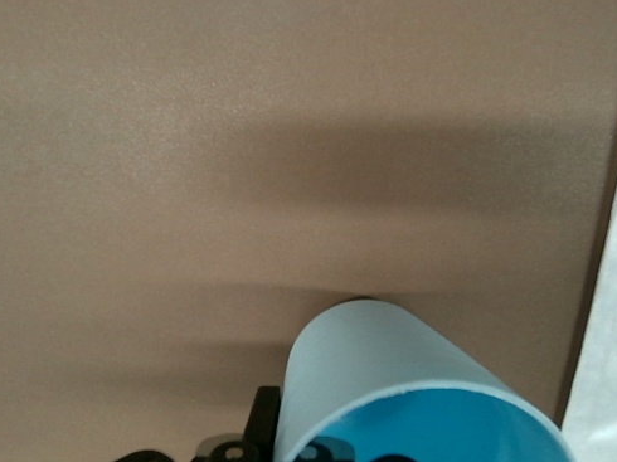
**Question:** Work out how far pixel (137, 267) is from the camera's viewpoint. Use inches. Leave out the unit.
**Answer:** 7.3

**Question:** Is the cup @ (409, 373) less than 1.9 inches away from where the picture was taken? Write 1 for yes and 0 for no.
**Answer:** 0

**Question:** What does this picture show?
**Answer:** A pale cup with a blue inside is at the bottom of the view against a plain brown surface, with black gripper parts beside it.

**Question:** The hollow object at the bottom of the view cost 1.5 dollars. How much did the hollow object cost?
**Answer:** It cost 1.5 dollars.

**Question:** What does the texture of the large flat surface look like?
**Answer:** Fine and grainy

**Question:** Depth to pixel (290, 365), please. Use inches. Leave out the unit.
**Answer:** 6.8

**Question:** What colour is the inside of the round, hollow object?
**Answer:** Bright blue

